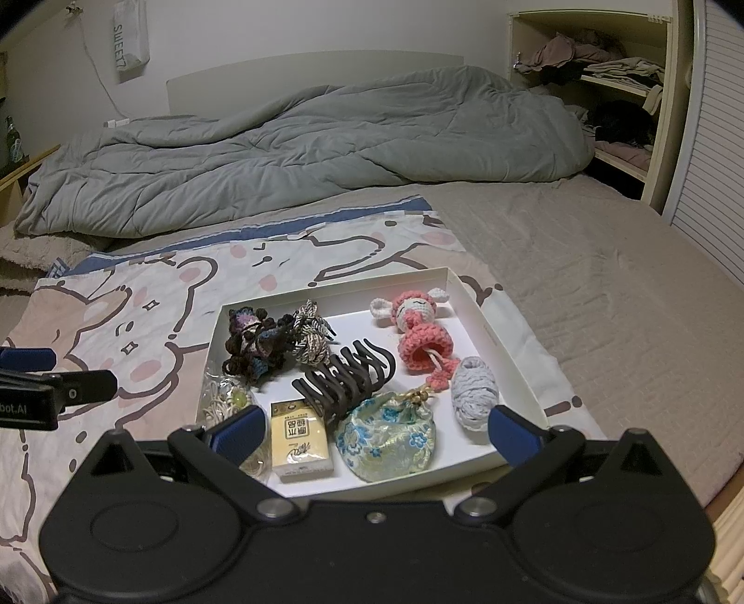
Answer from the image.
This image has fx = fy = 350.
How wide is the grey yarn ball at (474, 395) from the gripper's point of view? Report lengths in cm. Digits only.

4.5

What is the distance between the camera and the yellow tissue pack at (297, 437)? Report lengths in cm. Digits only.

29.8

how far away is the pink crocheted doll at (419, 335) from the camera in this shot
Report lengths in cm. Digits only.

36.2

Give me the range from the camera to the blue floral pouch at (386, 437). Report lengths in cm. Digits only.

29.4

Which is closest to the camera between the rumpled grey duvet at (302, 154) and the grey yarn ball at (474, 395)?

grey yarn ball

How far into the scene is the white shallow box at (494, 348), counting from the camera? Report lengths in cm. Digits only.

36.6

